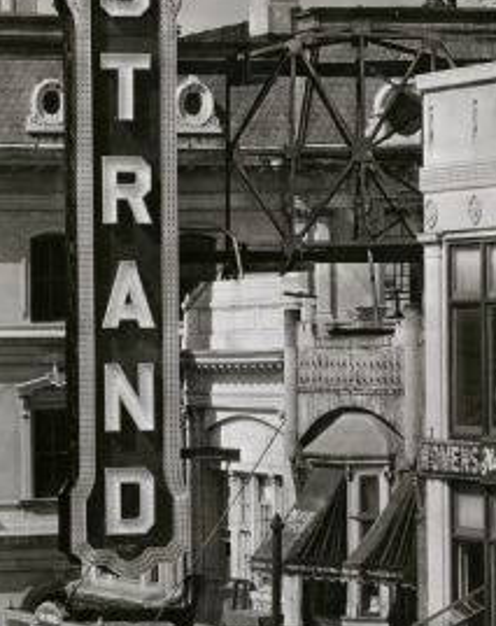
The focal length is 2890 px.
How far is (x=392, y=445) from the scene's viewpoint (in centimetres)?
4360

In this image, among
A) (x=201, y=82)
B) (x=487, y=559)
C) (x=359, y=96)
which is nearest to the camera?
(x=487, y=559)

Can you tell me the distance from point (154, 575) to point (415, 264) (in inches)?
309

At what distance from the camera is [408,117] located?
60.5 m

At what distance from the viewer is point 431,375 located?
1656 inches

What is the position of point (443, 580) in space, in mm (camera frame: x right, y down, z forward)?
(2826, 3870, 41793)

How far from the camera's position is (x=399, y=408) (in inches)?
1709

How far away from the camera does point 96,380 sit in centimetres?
4313

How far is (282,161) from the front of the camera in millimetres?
62764

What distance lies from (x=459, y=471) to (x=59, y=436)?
24.5 metres

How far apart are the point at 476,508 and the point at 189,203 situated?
23.7 meters

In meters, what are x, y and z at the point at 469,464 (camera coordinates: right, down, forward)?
(3.13, 2.14, 40.95)

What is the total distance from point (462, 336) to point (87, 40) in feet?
24.1

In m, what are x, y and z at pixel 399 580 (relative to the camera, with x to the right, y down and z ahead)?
(2.24, 3.96, 42.75)

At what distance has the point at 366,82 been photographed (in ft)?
212

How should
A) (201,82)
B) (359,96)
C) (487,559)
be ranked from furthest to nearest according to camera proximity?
1. (201,82)
2. (359,96)
3. (487,559)

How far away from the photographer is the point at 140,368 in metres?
43.4

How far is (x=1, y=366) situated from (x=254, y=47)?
10.3 meters

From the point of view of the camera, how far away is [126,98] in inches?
1719

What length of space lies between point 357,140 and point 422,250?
4614mm

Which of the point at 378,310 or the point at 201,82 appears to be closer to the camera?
the point at 378,310

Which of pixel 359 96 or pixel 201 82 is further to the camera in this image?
pixel 201 82
